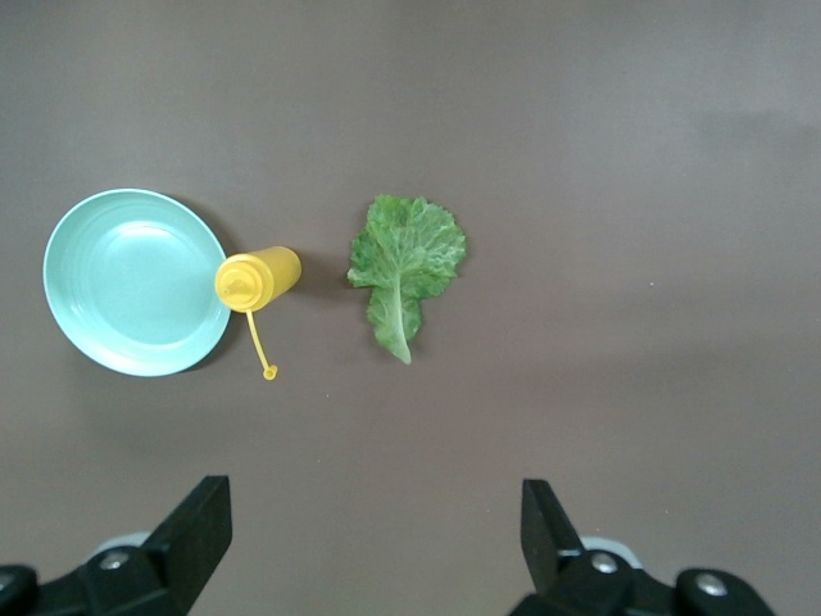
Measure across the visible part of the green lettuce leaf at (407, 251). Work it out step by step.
Real size ≈ 14.1 cm
Edge pixels: (370, 322), (433, 204)
Size in pixels = √((433 − 370)² + (322 − 204)²) = 134 px
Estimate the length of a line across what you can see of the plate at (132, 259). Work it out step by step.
Real size ≈ 19.8 cm
Edge pixels: (127, 188), (144, 375)
Size in pixels = √((144 − 127)² + (375 − 188)²) = 188 px
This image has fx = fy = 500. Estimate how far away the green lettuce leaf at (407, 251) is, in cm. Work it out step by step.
Distance from the camera = focal length × real size ÷ size in pixels = 500 × 14.1 ÷ 134 = 52.6 cm
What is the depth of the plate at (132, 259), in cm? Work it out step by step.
Distance from the camera = focal length × real size ÷ size in pixels = 500 × 19.8 ÷ 188 = 52.7 cm
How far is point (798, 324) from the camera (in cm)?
55.1
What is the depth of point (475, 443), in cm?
58.0
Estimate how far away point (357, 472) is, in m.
0.59
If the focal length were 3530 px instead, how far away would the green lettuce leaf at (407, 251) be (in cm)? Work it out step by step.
Distance from the camera = focal length × real size ÷ size in pixels = 3530 × 14.1 ÷ 134 = 371.4 cm
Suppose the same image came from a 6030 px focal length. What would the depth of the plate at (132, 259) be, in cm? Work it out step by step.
Distance from the camera = focal length × real size ÷ size in pixels = 6030 × 19.8 ÷ 188 = 635.1 cm
